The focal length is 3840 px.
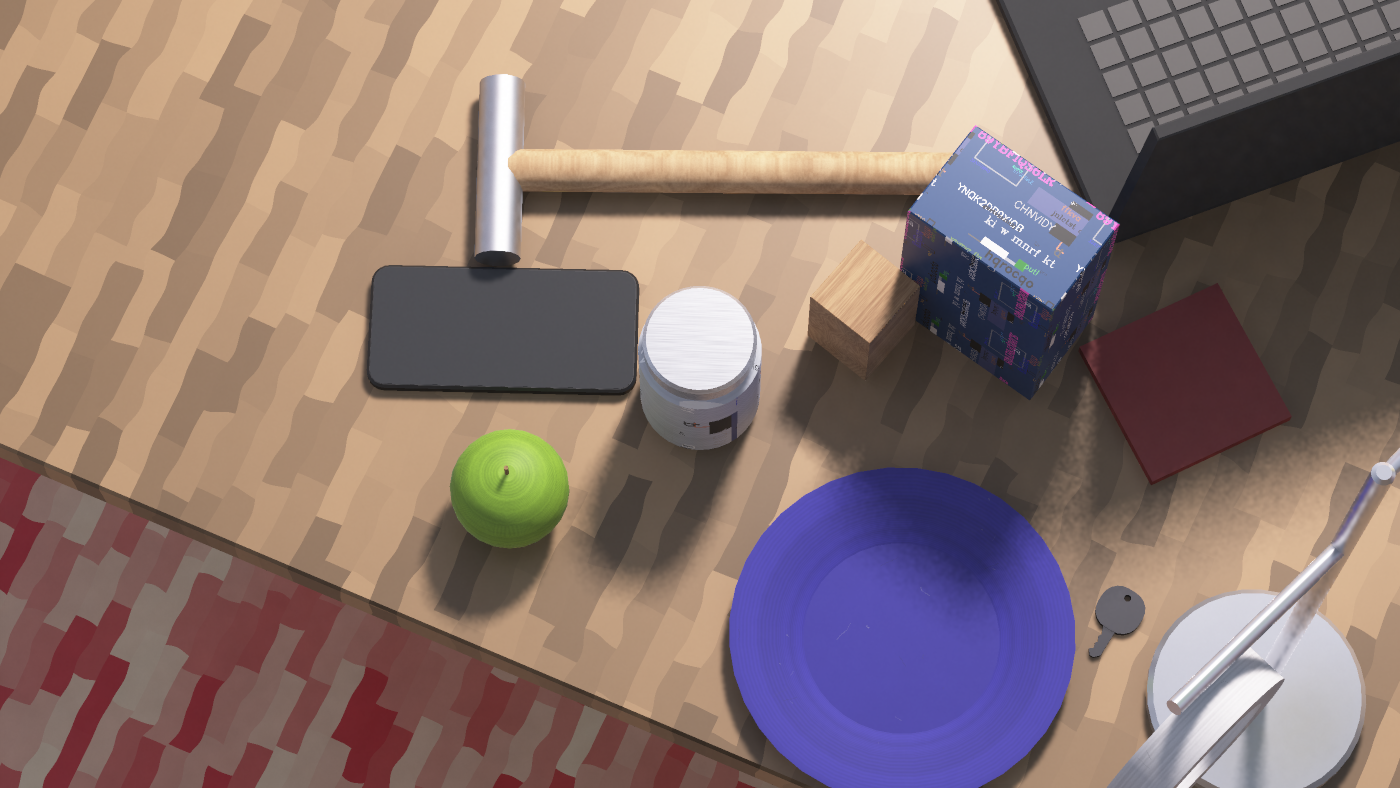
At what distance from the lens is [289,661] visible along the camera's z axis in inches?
121.61

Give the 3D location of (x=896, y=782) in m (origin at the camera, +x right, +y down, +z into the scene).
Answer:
(0.109, 0.216, 2.136)

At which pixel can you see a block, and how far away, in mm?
(863, 310), 2165 mm

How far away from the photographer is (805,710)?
7.061ft

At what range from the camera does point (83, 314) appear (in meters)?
2.237

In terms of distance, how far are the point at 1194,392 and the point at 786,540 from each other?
0.828 feet

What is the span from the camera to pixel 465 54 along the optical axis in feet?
7.504

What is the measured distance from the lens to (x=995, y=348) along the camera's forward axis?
2182 millimetres

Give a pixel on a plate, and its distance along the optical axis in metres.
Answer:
[902, 632], 2.172 metres

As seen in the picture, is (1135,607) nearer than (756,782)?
Yes

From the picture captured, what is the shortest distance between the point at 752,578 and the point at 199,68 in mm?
457

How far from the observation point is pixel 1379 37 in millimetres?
2276

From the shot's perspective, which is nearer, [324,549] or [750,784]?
[324,549]

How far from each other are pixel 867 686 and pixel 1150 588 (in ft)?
0.564

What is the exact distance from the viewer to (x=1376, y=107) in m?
2.155

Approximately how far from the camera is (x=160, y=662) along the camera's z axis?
308.9 centimetres

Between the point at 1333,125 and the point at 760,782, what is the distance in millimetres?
1056

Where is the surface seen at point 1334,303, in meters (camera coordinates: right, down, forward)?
(0.370, -0.053, 2.237)
